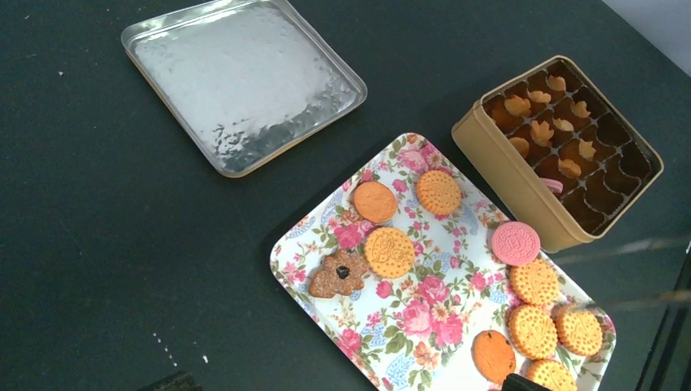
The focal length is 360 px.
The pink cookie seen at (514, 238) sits 36 cm from the camera.
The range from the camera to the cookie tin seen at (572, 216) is 36 cm.
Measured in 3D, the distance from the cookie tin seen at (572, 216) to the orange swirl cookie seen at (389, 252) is 20 cm.
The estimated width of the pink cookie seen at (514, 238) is 5 cm.
